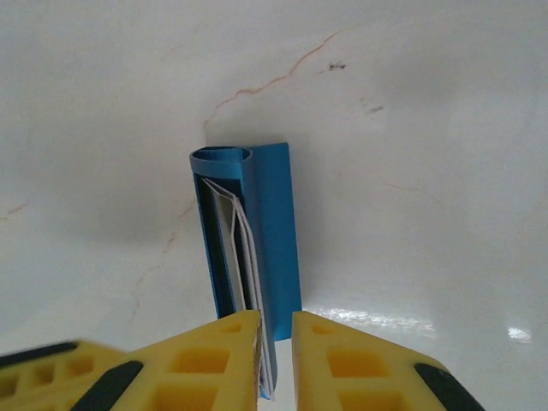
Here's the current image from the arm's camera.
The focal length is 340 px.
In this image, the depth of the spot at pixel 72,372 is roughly 131 mm.
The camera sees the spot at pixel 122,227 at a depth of 210 mm.
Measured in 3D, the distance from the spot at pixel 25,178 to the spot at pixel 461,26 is 265 mm.
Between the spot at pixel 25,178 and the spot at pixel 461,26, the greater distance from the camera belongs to the spot at pixel 25,178.
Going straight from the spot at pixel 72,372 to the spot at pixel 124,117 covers 125 mm.
